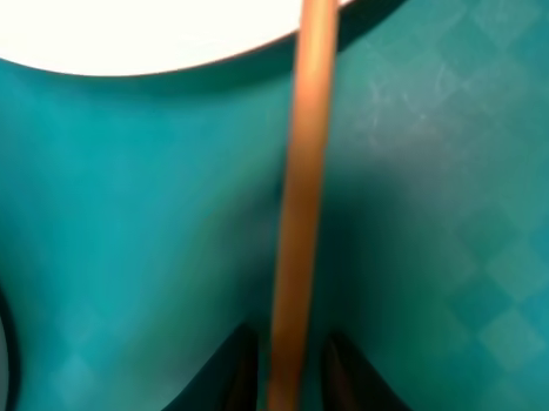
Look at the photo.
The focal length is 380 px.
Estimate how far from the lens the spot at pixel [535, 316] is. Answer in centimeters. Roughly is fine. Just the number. 9
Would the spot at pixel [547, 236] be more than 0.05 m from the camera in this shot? yes
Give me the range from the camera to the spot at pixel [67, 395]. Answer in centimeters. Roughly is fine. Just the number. 11
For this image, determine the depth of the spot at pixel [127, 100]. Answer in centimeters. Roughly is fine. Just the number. 11
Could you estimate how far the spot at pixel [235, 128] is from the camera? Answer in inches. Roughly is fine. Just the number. 4
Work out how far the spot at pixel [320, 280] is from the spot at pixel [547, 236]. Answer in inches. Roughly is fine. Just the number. 2
